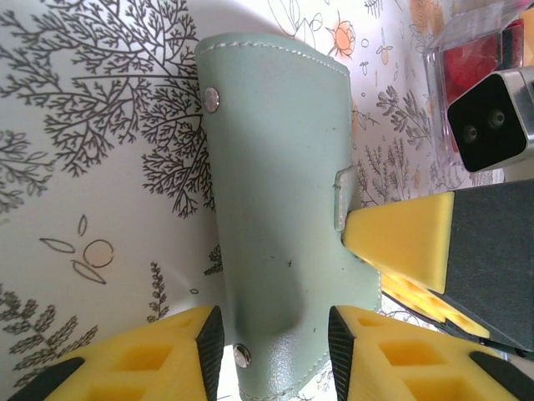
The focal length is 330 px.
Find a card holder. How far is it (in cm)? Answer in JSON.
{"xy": [275, 192], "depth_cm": 9.2}
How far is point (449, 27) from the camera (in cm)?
26.5
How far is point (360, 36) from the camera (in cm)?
17.2
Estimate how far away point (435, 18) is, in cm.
25.6
